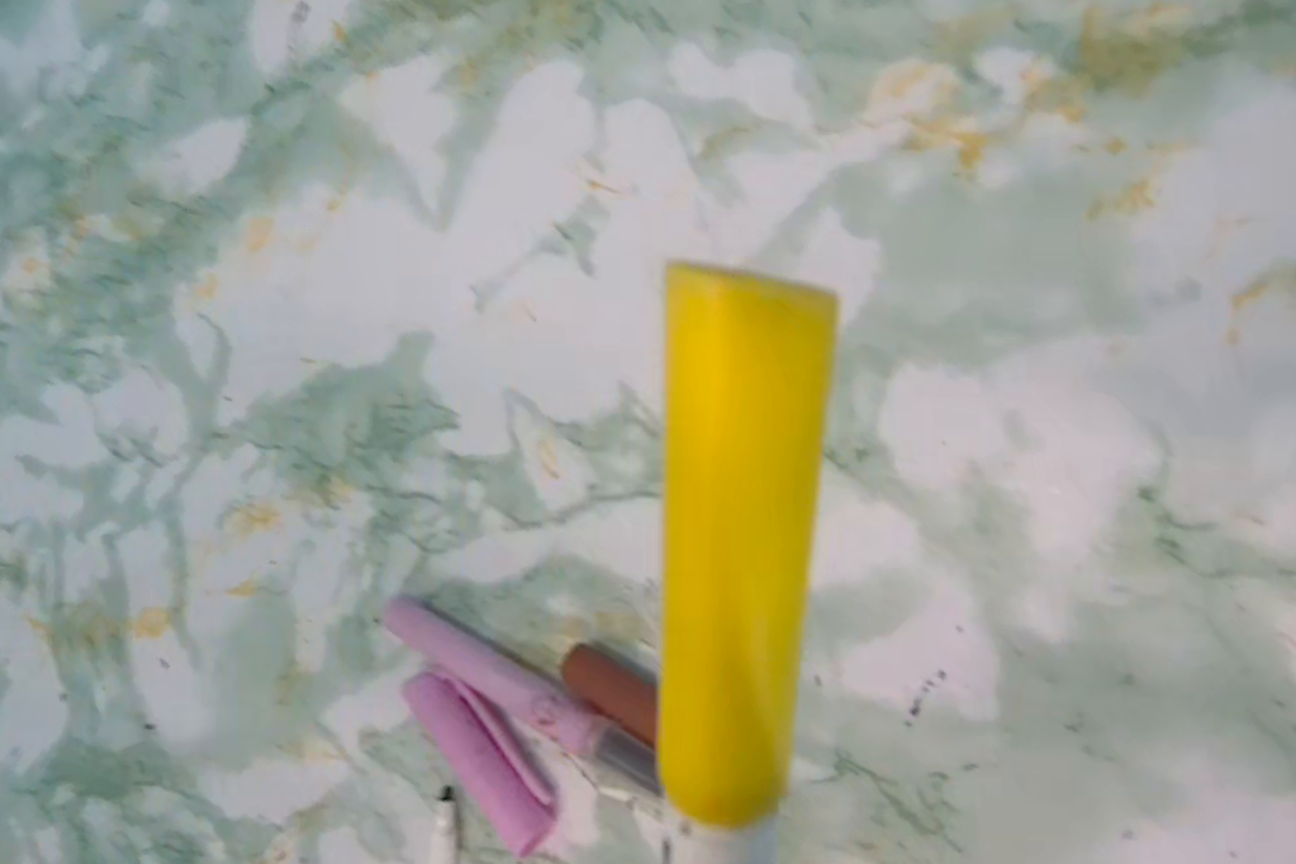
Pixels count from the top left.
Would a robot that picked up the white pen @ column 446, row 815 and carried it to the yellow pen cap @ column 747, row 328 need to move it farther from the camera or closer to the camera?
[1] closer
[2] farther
1
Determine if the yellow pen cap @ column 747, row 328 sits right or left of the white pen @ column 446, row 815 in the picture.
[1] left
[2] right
2
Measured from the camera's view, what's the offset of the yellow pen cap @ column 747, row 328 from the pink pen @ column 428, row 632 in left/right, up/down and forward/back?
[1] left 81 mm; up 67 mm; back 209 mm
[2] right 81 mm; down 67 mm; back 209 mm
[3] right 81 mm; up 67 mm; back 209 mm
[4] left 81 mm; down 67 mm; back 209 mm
3
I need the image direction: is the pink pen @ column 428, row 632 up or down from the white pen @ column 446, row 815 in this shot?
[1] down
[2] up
2
